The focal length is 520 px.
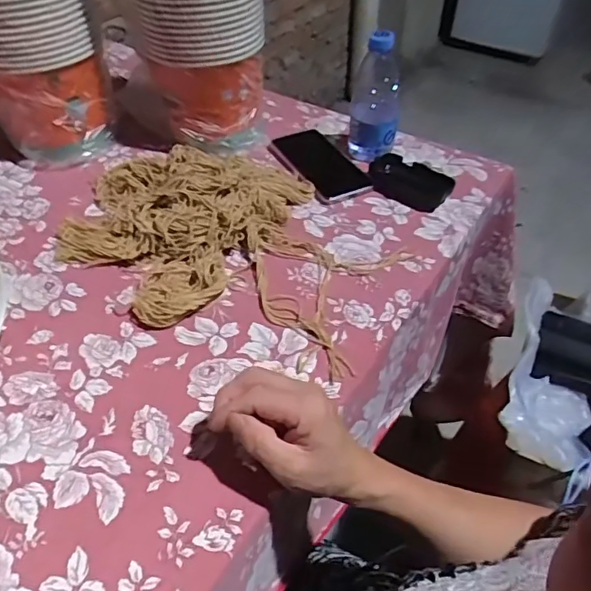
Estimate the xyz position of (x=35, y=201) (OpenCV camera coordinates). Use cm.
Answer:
(-33.6, -12.1, 67.2)

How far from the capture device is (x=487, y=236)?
78.1 cm

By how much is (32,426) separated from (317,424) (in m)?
0.25

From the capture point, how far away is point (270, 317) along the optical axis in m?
0.53

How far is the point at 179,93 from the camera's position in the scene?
68.5 cm

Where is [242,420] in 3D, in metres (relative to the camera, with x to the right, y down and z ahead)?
(-0.038, 0.090, 0.375)

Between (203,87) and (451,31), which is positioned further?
(451,31)

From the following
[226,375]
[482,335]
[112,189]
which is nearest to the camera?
[226,375]

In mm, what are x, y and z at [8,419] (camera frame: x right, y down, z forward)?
(-246, 106, 447)

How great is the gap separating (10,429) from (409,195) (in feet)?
1.66

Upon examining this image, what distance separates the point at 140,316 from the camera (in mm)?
511

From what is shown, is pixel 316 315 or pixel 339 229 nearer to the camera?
pixel 316 315

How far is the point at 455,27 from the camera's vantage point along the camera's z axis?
2.49 m

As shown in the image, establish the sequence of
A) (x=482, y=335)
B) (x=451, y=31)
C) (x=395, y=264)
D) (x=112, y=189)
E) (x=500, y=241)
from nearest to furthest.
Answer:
(x=395, y=264), (x=112, y=189), (x=500, y=241), (x=482, y=335), (x=451, y=31)

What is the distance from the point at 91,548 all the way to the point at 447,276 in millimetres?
463

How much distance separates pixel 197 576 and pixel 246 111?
0.58m

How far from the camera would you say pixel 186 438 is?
43.6cm

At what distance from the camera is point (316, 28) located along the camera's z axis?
84.41 inches

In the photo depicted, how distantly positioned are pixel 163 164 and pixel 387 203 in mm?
283

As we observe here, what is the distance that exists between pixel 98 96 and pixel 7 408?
1.501 feet

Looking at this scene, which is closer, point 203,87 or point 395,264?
point 395,264

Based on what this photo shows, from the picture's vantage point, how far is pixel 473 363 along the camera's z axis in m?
1.01

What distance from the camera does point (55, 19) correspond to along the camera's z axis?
2.087 ft
